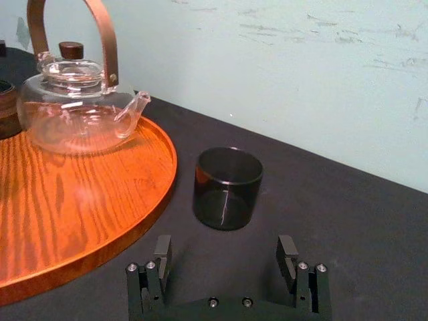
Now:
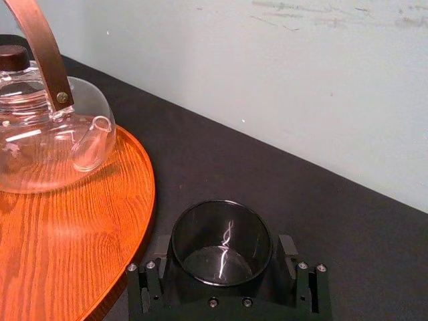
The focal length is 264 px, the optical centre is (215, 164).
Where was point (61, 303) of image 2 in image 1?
[121, 215]
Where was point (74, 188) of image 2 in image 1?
[109, 153]
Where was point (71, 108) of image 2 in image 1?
[115, 87]
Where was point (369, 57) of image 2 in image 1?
[321, 62]
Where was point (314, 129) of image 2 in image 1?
[286, 116]
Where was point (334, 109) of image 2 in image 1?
[300, 100]
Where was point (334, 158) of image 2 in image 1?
[302, 138]
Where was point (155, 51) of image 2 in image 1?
[158, 61]
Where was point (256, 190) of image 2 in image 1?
hidden
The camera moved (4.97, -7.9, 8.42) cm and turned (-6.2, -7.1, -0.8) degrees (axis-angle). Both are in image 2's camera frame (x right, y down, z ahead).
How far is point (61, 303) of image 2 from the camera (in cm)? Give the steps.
In image 1: (121, 215)
Lens distortion: small
Without the rotation = (121, 215) rotated by (6.2, 7.1, 0.8) degrees = (157, 184)
Shift in y = 184 - 303 = -119 px
Pixels from centre = 184 - 164 = 20 px
Depth = (focal length × move down - pixels from centre × move ahead) / shift = (264 × (-7.9) - 20 × 8.42) / (-119) = (-2085.6 - 168.4) / (-119) = -2254 / (-119) = 18.9 cm
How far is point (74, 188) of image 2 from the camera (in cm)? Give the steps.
In image 1: (109, 153)
Lens distortion: small
Without the rotation = (109, 153) rotated by (6.2, 7.1, 0.8) degrees = (145, 124)
Shift in x = 145 - 74 = 71 px
Pixels from centre = 145 - 215 = -70 px
Depth = (focal length × move right - pixels from centre × move ahead) / shift = (264 × 4.97 - (-70) × 8.42) / 71 = (1312.08 - (-589.4)) / 71 = 1901.48 / 71 = 26.8 cm
